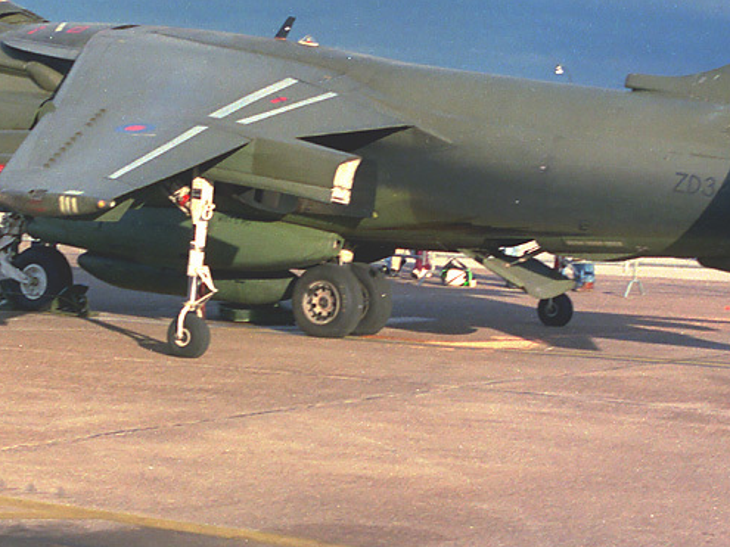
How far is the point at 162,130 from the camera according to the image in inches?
532

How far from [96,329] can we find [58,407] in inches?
225

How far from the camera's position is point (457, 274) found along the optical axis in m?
26.0

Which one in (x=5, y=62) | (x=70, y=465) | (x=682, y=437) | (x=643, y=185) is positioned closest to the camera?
(x=70, y=465)

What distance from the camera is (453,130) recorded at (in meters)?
14.8

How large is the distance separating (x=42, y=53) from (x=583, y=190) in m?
7.02

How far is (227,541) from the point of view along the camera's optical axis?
23.0ft

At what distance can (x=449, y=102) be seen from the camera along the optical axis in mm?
15062

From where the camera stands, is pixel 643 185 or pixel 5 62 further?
pixel 5 62

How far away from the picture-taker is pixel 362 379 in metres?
13.0

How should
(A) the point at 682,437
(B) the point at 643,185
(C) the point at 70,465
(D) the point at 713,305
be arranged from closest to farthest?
(C) the point at 70,465 → (A) the point at 682,437 → (B) the point at 643,185 → (D) the point at 713,305

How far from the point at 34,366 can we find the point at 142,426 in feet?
11.2

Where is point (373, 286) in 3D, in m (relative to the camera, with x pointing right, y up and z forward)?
(0.11, -0.15, 16.45)

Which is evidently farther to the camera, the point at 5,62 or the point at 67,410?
the point at 5,62

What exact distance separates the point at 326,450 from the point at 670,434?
275 centimetres

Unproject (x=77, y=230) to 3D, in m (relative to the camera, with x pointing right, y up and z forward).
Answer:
(-3.49, 0.53, 16.77)

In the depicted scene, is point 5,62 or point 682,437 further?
point 5,62

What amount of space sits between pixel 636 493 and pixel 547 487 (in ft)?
1.75

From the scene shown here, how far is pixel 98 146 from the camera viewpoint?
43.3ft

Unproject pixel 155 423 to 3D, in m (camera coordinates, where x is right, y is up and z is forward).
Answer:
(-1.55, -1.11, 10.31)

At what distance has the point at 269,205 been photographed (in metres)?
15.2

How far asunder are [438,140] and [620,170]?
79.7 inches

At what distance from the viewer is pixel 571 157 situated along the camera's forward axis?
46.6 feet
